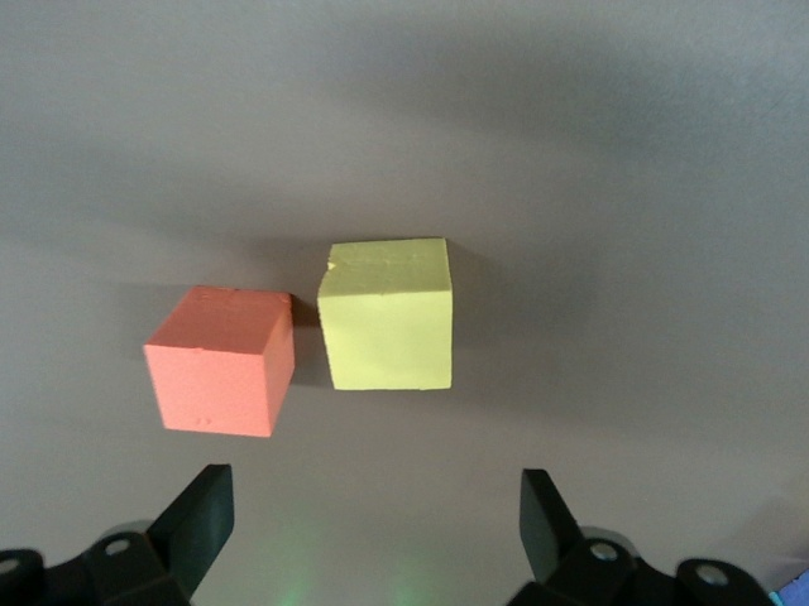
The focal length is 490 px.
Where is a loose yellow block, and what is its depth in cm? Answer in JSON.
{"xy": [386, 314], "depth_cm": 23.1}
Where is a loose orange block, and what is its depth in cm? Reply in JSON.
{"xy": [221, 360], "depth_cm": 24.6}
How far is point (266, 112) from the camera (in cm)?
23.9
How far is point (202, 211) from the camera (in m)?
0.267
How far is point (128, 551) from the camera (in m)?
0.102
